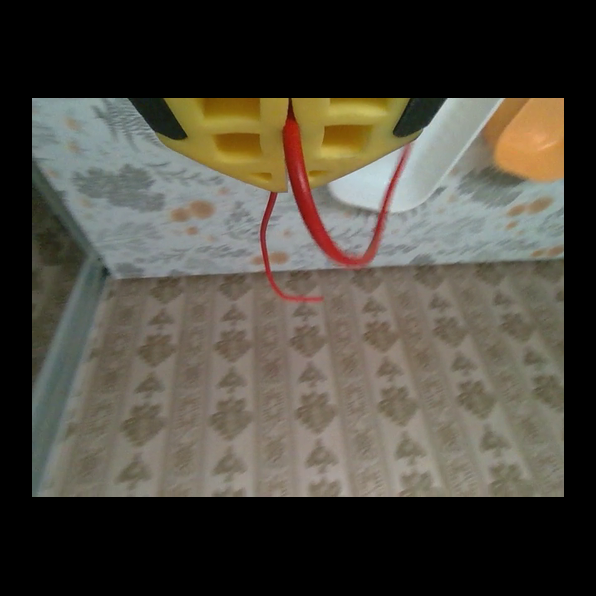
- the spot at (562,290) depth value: 0.70 m
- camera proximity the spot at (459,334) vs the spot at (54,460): The spot at (54,460)
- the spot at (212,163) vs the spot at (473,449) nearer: The spot at (212,163)
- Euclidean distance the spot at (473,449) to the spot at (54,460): 0.65 m
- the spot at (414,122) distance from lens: 0.06 m
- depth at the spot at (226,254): 0.64 m
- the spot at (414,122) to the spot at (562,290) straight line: 0.85 m
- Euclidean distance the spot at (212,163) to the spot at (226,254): 0.58 m
